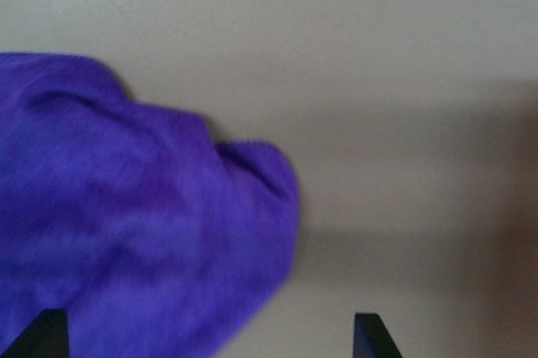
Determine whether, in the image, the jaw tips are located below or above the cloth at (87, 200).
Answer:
below
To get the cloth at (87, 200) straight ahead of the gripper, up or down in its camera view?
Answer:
up
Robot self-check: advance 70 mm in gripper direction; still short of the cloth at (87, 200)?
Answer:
yes
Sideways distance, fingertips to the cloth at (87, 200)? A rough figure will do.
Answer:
left by 83 mm
